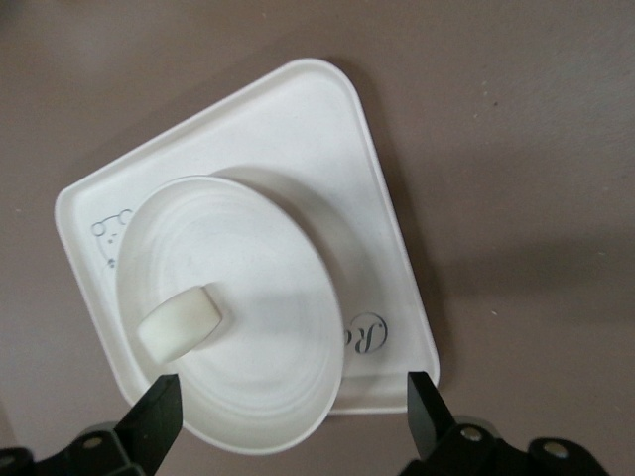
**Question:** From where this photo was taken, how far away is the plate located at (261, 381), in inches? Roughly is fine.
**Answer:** approx. 12 in

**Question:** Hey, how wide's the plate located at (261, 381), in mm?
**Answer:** approx. 190 mm

